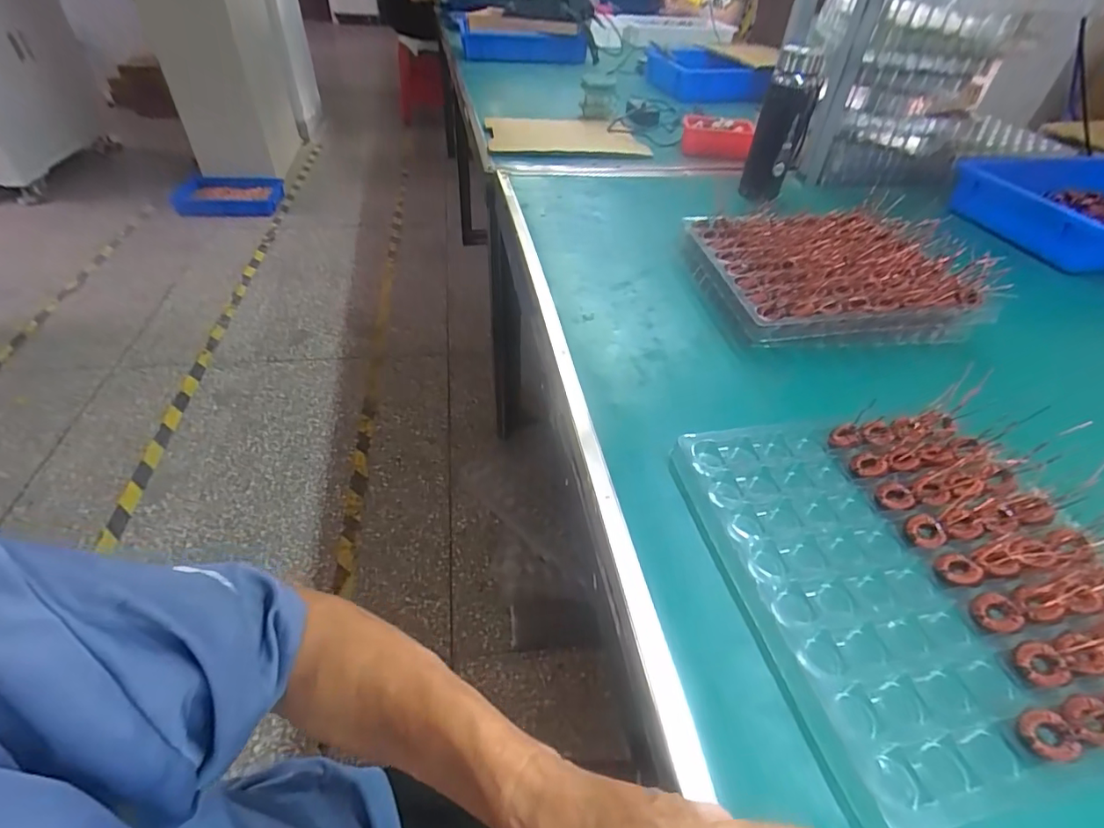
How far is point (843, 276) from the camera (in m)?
0.662
